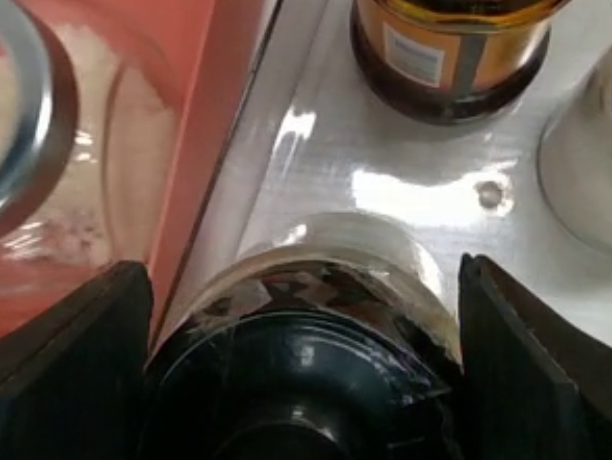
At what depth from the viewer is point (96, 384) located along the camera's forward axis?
0.304 ft

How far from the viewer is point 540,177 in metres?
0.282

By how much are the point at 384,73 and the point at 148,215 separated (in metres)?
0.084

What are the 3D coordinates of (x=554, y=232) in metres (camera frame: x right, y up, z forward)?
(0.086, -0.001, 0.281)

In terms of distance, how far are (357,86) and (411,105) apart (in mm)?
32

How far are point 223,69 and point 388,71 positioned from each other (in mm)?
54

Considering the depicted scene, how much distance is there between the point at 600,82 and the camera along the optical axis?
205 mm

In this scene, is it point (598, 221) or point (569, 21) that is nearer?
point (598, 221)

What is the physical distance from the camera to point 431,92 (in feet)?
0.814

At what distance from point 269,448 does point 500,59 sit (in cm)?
15.1

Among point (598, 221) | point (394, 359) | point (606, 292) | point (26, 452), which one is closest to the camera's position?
point (26, 452)

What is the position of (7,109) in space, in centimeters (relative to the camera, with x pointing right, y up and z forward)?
(-7.3, 3.0, 20.2)

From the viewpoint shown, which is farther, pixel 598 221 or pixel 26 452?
pixel 598 221

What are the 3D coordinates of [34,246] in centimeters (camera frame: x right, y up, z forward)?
(-7.3, -0.4, 22.6)

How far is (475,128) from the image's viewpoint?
11.33 inches

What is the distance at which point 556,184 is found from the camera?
0.261 metres

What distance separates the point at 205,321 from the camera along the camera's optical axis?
0.121 meters

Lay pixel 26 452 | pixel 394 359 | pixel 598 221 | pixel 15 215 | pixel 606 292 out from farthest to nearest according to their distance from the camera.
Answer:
pixel 606 292 → pixel 598 221 → pixel 15 215 → pixel 394 359 → pixel 26 452

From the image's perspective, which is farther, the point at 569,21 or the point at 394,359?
the point at 569,21

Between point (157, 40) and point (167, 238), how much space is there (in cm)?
9.7

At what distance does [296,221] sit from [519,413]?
21.3cm

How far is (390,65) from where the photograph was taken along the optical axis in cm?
24.4

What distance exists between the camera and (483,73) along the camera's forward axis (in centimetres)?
22.9
